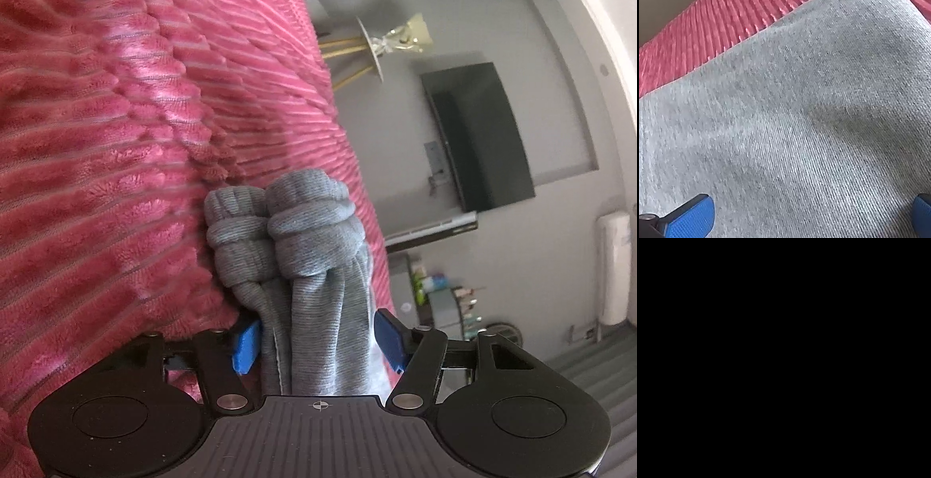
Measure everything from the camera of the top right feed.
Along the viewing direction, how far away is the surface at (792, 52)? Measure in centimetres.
23.2 cm.
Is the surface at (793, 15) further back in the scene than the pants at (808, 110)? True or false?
True.
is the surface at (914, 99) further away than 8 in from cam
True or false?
False.
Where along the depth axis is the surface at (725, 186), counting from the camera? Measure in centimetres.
21.2 cm.
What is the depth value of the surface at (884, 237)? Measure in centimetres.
13.5 cm.
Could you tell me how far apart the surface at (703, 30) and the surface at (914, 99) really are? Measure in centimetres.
39.9 cm.
